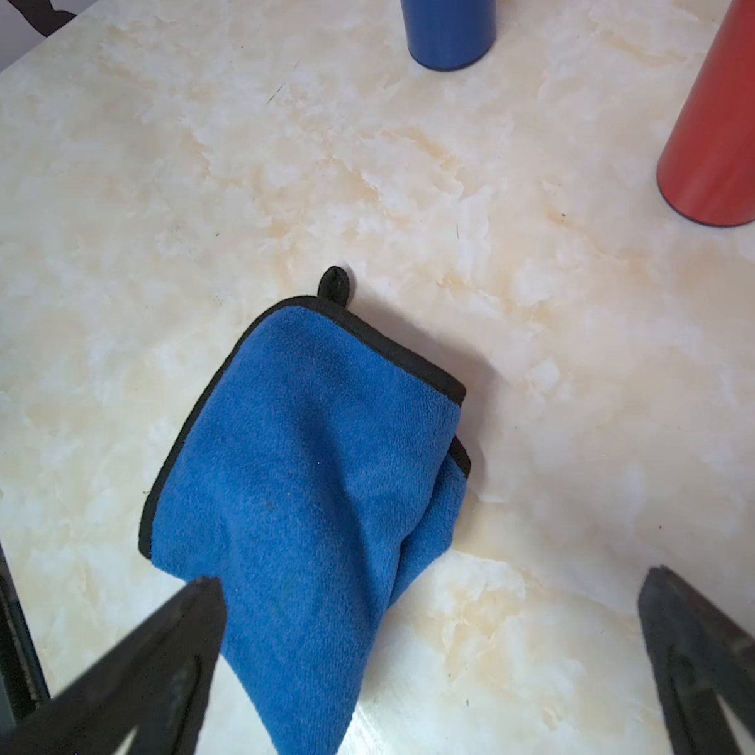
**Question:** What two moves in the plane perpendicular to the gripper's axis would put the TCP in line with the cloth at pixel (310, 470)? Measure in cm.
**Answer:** Left: 5.5 cm, down: 3.8 cm.

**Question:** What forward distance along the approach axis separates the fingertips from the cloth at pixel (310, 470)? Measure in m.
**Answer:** 0.088 m.

